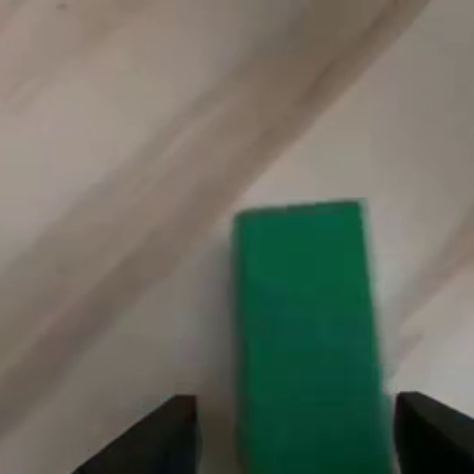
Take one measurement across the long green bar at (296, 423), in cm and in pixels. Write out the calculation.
True size ~ 2.3 cm
Edges: (242, 429), (384, 416)
Apparent size = sqrt((384 - 242)**2 + (429 - 416)**2) = 143 px
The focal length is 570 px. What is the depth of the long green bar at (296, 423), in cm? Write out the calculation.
Distance = focal length * true size / apparent size = 570 * 2.3 / 143 = 9.2 cm
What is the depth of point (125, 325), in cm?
10.7
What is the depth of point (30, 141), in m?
0.112
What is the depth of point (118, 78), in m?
0.116
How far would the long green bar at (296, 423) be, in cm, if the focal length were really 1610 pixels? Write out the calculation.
Distance = focal length * true size / apparent size = 1610 * 2.3 / 143 = 25.9 cm
